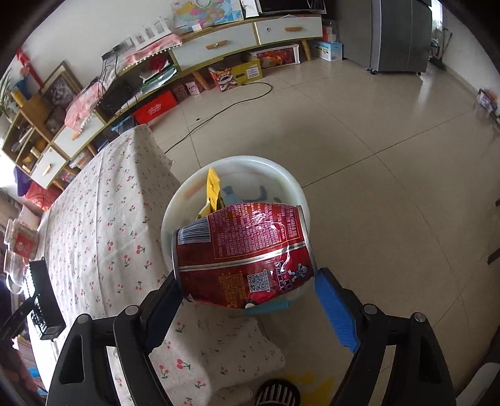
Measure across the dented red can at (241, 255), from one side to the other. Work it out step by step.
Real size ≈ 5.9 cm
Opposite edges: (233, 205), (250, 305)
Apparent size = sqrt((250 - 233)^2 + (305 - 205)^2) = 101 px
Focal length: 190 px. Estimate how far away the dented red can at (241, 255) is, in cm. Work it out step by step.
Depth = focal length * real size / apparent size = 190 * 5.9 / 101 = 11.1 cm
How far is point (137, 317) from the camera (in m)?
0.064
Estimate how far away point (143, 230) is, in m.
0.233
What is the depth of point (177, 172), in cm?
71.3
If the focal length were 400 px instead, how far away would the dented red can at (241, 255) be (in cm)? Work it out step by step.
Depth = focal length * real size / apparent size = 400 * 5.9 / 101 = 23.4 cm
